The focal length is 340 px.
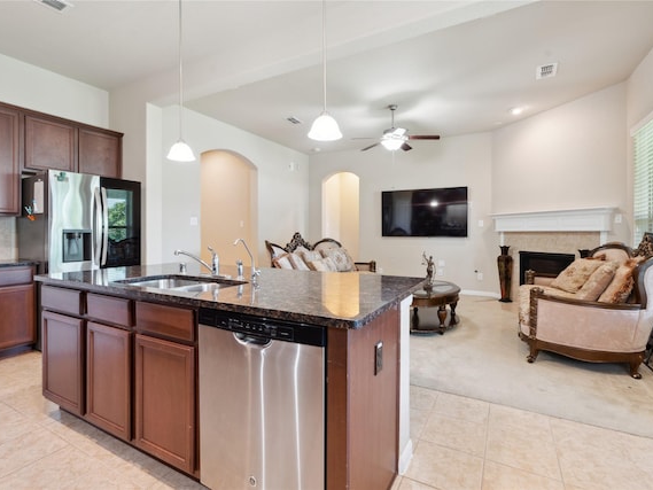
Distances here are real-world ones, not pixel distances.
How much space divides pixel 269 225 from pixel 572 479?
17.9 ft

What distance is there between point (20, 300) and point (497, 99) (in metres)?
5.93

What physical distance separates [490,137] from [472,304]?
2957mm

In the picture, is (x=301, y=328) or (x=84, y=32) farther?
(x=84, y=32)

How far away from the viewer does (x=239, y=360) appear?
1365 millimetres

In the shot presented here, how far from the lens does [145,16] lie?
2794 mm

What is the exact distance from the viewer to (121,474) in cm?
168

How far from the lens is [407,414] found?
184 cm

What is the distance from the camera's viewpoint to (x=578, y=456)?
1.85 meters

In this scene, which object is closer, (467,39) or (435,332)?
(467,39)

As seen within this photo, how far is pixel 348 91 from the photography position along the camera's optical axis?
4.18 metres

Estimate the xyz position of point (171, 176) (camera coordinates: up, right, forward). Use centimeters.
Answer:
(90, -204, 441)

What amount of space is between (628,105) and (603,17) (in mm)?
1897

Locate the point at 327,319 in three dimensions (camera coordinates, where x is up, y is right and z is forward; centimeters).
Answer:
(-25, 0, 115)

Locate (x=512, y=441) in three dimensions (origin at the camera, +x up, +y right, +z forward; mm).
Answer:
(-1126, 1065, 1978)

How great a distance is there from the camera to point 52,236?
317cm

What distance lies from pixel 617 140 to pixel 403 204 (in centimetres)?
328

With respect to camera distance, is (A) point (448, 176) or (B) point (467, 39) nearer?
(B) point (467, 39)

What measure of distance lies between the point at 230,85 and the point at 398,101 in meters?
2.23

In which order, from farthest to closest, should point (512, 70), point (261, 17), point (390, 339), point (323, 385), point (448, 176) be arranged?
point (448, 176) → point (512, 70) → point (261, 17) → point (390, 339) → point (323, 385)

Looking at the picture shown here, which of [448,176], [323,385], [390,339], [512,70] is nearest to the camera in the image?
[323,385]

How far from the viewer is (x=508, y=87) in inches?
166

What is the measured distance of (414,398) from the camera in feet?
8.16
